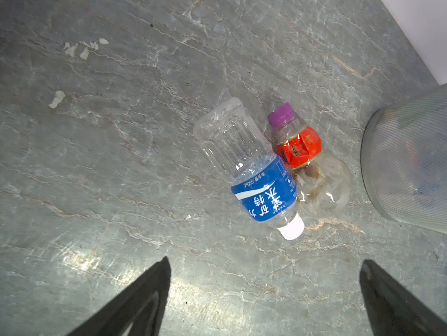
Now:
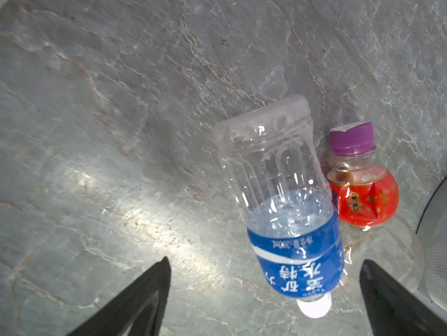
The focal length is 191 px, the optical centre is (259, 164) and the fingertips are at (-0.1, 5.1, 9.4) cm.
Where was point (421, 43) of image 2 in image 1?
[309, 51]
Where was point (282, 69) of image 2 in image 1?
[227, 89]
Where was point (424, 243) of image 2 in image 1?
[367, 176]
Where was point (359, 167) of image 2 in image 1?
[290, 130]
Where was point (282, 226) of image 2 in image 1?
[249, 171]
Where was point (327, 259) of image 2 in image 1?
[280, 184]
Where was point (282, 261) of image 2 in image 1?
[252, 193]
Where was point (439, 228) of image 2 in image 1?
[372, 162]
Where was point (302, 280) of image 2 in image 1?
[268, 201]
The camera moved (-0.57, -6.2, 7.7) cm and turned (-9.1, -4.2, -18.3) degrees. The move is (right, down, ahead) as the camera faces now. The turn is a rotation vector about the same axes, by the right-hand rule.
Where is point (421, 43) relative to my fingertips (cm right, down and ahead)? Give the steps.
Same point in image 1: (309, 51)
Lens distortion: small, but non-square pixels can throw off triangulation
Estimated depth ~ 19.2 cm
Right of the camera ~ 16.2 cm
Down from the camera ~ -11.4 cm
From the fingertips = (right, down, depth) - fingertips = (16.2, -11.4, 19.2) - (-0.1, 5.1, 9.4) = (16.3, -16.5, 9.8) cm
Between the fingers? no
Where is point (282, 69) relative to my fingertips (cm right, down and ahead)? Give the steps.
Same point in image 1: (227, 89)
Lens distortion: small, but non-square pixels can throw off triangulation
Estimated depth ~ 15.3 cm
Right of the camera ~ 1.9 cm
Down from the camera ~ -7.1 cm
From the fingertips = (right, down, depth) - fingertips = (1.9, -7.1, 15.3) - (-0.1, 5.1, 9.4) = (2.0, -12.2, 5.9) cm
Between the fingers? no
